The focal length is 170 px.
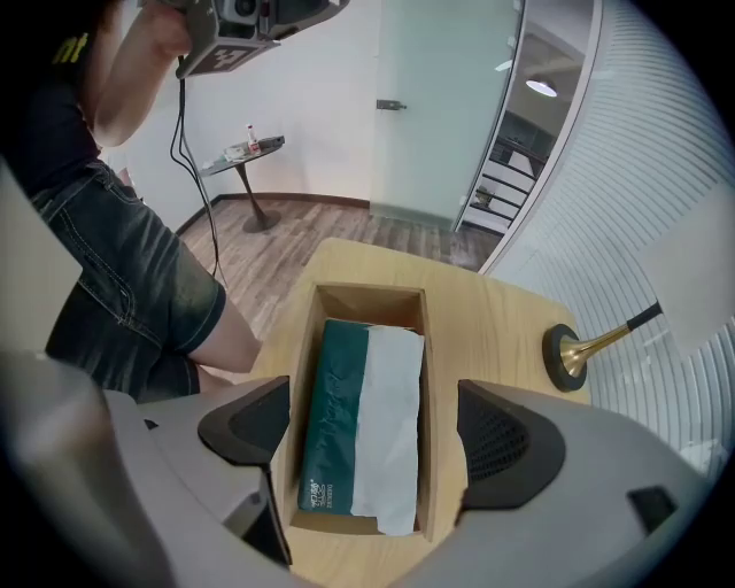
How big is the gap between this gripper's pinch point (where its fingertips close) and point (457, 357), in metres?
0.220

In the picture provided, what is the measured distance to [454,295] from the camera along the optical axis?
0.324 m

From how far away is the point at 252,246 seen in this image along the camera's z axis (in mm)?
1199

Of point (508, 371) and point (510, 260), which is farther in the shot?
point (510, 260)

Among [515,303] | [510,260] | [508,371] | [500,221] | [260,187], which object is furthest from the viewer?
[500,221]

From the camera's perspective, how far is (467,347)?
0.268 metres

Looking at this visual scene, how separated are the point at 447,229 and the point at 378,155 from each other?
36.08 inches

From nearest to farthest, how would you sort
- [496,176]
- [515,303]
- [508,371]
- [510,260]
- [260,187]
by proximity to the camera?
[508,371]
[515,303]
[510,260]
[496,176]
[260,187]

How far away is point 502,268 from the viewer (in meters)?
0.831

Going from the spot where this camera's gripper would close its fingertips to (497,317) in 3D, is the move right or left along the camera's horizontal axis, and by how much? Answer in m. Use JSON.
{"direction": "right", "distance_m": 0.266}

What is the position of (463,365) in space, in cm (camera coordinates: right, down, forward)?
(15.3, 11.8, 25.0)

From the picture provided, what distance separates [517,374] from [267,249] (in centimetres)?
149.4

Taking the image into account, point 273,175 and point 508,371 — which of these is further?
point 273,175

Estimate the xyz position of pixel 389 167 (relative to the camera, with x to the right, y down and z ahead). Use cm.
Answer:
(16.8, -103.4, 123.4)

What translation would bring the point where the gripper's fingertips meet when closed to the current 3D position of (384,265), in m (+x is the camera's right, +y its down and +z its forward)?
(0.038, -0.110, 0.249)

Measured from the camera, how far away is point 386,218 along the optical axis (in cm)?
152.6

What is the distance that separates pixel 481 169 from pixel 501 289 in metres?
1.392

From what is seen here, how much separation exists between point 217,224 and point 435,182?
81.90 inches

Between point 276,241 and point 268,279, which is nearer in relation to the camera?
point 268,279

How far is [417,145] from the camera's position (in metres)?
1.069

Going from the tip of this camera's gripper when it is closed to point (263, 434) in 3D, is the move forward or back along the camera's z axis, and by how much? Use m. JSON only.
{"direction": "back", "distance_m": 0.046}

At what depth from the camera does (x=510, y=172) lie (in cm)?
124.2

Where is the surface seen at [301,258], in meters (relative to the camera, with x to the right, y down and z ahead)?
(-0.480, -0.243, 1.169)

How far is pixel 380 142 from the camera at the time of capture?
1091 mm

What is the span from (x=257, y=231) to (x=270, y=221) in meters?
0.162

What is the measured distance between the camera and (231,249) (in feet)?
3.826

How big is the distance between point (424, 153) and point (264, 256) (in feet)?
4.776
